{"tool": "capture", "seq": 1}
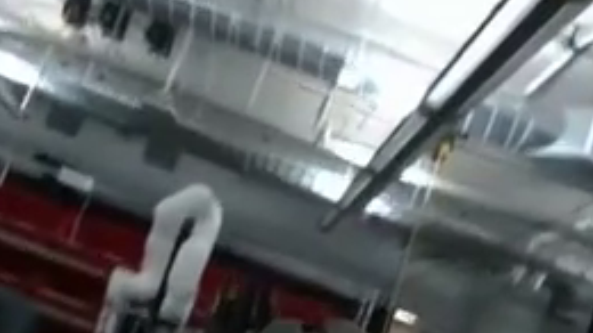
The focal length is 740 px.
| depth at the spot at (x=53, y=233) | 4.62 metres |
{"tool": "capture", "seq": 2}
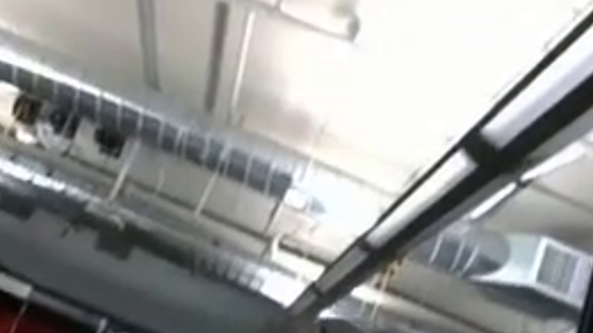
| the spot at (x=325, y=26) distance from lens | 3.05 metres |
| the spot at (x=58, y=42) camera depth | 4.06 metres |
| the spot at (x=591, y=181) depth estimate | 3.52 metres |
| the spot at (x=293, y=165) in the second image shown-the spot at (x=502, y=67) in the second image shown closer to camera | The spot at (x=502, y=67) in the second image shown |
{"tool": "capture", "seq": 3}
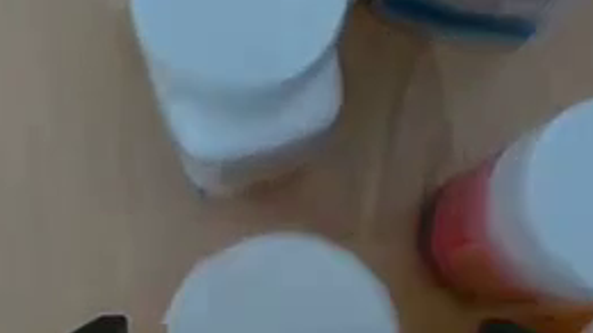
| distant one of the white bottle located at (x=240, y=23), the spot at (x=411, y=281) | The spot at (x=411, y=281) |
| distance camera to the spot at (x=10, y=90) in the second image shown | 4.59 metres |
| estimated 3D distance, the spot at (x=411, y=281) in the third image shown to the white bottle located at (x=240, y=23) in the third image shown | 0.11 metres |
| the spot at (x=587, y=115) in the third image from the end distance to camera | 4.25 metres |
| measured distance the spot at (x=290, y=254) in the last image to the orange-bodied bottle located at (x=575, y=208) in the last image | 0.05 metres |
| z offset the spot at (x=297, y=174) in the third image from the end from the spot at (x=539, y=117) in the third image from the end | 0.91 metres |
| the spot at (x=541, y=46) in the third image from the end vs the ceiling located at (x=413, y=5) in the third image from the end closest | The spot at (x=541, y=46) in the third image from the end |
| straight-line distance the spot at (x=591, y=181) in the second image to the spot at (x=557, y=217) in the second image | 0.44 metres |
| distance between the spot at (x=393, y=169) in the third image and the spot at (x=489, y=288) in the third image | 0.05 metres |
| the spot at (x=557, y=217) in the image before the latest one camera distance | 3.92 metres |
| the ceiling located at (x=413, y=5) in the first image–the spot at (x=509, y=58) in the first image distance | 1.33 metres |
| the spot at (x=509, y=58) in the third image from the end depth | 2.58 metres |
